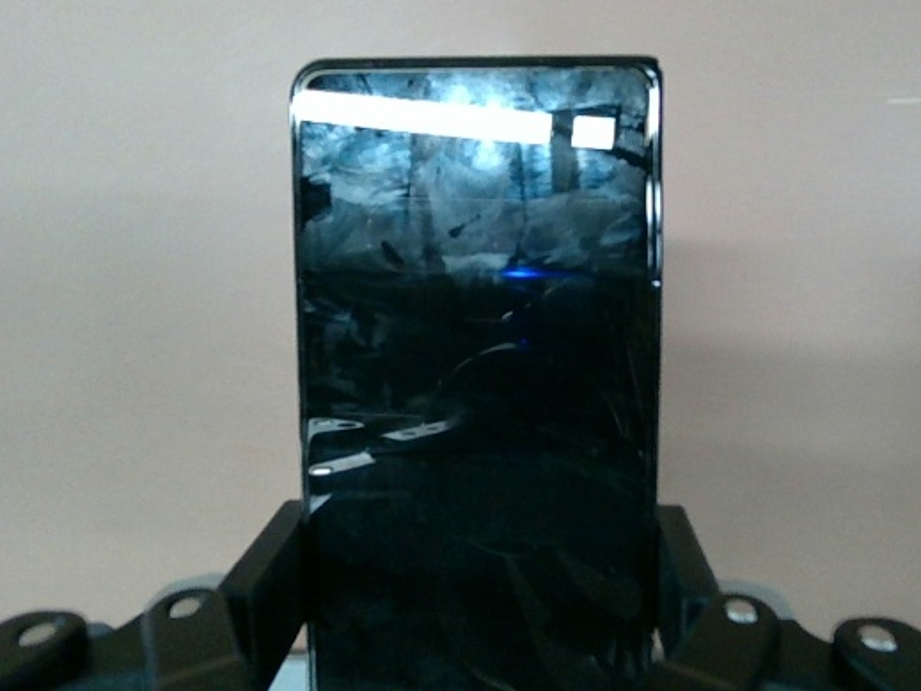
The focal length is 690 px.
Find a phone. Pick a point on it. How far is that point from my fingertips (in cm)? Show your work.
Where the fingertips would meet: at (489, 531), depth ~ 16.4 cm
Phone: at (478, 198), depth ~ 12.8 cm
Ahead = object depth - fingertip depth = 12.8 - 16.4 = -3.6 cm
Right of the fingertips ~ 0.0 cm
Down from the fingertips ~ -7.5 cm
Total distance = sqrt(ahead**2 + right**2 + down**2) = sqrt((-3.6)**2 + 0.0**2 + (-7.5)**2) = 8.3 cm
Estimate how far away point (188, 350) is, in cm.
33.4
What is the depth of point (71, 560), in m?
0.34
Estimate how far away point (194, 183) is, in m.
0.33
